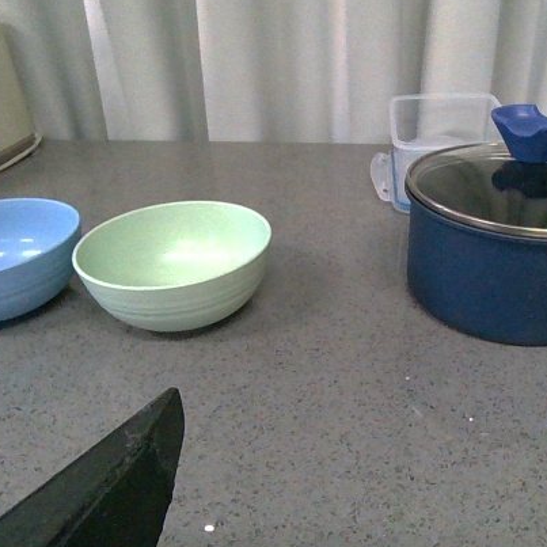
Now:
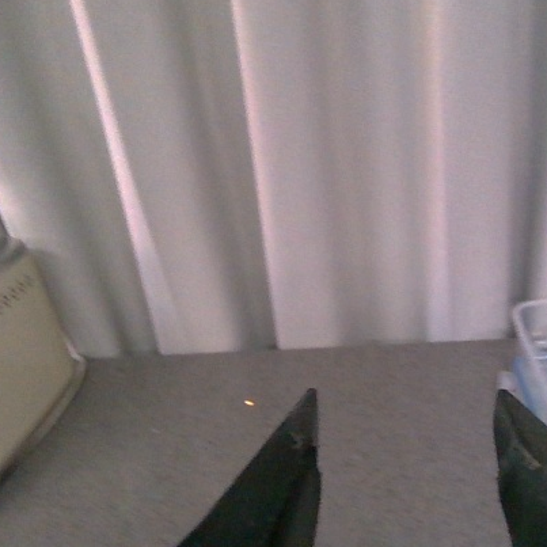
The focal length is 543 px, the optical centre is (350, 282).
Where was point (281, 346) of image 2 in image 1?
[210, 138]
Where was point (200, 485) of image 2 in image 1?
[126, 192]
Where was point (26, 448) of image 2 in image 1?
out of view
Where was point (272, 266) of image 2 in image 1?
[204, 59]
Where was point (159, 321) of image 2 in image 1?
[108, 104]
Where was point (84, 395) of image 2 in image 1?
[40, 155]
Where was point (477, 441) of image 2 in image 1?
[345, 180]
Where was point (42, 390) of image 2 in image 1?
[4, 132]
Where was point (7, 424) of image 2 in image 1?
out of view
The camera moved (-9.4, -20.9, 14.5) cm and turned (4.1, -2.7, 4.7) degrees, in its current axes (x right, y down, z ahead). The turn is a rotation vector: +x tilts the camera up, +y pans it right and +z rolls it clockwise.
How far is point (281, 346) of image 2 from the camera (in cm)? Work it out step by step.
Match in image 1: (210, 138)
Lens distortion: small
Corrected for the turn = (210, 138) rotated by (-4.1, 2.7, -4.7) degrees = (229, 191)
Parallax in y = 191 - 346 = -155 px
Pixels from centre = 191 - 282 = -91 px
Depth = (focal length * move down - pixels from centre * move ahead) / parallax = (543 * (-20.9) - (-91) * 14.5) / (-155) = (-11348.7 - (-1319.5)) / (-155) = -10029.2 / (-155) = 64.7 cm
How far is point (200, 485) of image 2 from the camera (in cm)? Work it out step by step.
Match in image 1: (126, 192)
Lens distortion: small
Corrected for the turn = (126, 192) rotated by (-4.1, 2.7, -4.7) degrees = (152, 250)
Parallax in y = 250 - 485 = -235 px
Pixels from centre = 250 - 282 = -32 px
Depth = (focal length * move down - pixels from centre * move ahead) / parallax = (543 * (-20.9) - (-32) * 14.5) / (-235) = (-11348.7 - (-464)) / (-235) = -10884.7 / (-235) = 46.3 cm
